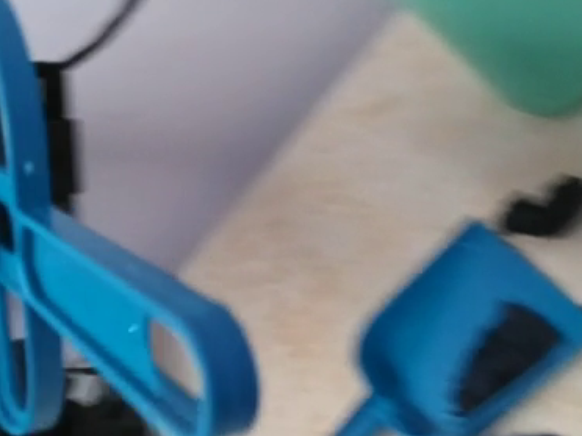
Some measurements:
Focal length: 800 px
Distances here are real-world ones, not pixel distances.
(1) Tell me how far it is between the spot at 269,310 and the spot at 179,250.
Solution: 0.209 m
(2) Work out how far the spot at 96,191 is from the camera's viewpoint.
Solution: 0.739 m
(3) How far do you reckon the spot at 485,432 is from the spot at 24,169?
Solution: 0.300 m
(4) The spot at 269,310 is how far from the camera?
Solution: 0.602 m
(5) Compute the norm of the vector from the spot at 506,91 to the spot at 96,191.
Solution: 0.412 m
